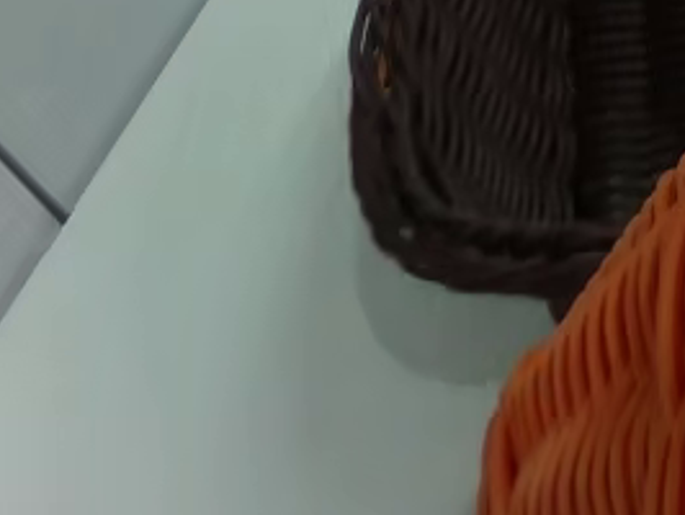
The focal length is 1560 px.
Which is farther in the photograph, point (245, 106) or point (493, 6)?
point (245, 106)

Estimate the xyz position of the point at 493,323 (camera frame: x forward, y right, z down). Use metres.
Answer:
(0.481, 0.045, 0.020)

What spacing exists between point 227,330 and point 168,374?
0.080 feet

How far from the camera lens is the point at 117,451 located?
506mm

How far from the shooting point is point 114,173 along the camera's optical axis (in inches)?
22.85

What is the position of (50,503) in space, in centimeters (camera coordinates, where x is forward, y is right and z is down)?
(50.3, -9.4, 8.0)

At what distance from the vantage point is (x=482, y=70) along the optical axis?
46.4 cm

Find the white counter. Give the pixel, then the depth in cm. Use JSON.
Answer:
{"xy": [166, 495], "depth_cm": 48.8}

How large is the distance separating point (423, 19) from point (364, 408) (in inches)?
4.78

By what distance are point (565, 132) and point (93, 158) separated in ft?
0.632

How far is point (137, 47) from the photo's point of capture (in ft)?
1.990

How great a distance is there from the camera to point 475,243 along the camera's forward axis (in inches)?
15.08

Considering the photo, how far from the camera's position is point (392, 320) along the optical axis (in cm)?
49.5

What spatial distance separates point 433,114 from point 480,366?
0.088m

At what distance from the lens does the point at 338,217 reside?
1.732 feet

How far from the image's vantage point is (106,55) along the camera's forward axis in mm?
591

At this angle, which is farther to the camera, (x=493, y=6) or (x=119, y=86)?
(x=119, y=86)
